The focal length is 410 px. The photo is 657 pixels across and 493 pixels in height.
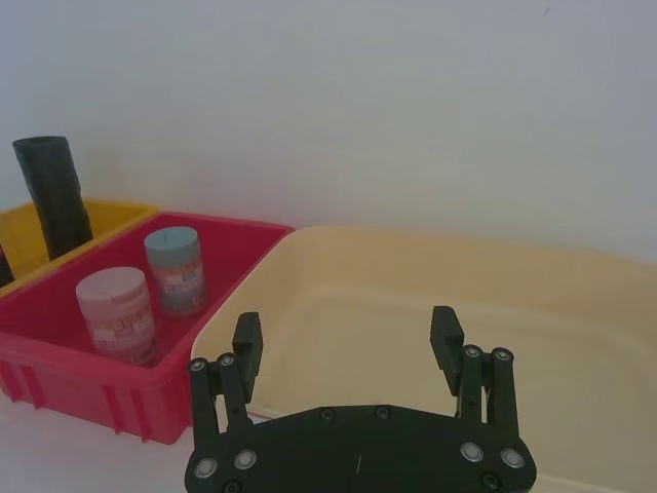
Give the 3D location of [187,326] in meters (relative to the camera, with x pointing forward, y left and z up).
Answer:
(0.391, 0.139, -0.077)

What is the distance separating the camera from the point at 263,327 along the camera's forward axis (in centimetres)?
35.5

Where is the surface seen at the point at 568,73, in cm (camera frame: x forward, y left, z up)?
(33.2, -19.8, 14.4)

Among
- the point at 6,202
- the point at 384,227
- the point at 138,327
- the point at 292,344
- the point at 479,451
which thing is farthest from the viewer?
the point at 6,202

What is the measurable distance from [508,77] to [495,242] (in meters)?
0.145

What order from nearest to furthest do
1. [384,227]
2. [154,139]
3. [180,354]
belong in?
[180,354], [384,227], [154,139]

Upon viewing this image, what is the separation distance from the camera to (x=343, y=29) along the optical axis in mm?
370

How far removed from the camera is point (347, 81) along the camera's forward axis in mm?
387

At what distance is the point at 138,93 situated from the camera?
0.467 meters

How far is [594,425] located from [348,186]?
11.56 inches

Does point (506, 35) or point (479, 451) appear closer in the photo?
point (479, 451)

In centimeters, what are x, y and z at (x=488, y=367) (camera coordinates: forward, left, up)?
(14.5, -5.7, -4.4)

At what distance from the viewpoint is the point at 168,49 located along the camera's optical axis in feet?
1.424

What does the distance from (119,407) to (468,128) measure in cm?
35.8

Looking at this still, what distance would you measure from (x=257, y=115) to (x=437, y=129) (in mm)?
190

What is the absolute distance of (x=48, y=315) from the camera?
1.137 ft

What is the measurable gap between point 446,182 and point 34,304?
1.255 ft

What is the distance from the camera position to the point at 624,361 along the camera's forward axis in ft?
1.079

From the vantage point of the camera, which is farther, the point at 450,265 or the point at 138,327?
the point at 450,265

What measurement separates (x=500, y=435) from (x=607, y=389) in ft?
0.873

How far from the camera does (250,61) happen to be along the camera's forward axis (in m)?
0.410

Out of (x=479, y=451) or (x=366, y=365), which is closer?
(x=479, y=451)

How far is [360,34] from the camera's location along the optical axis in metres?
0.367
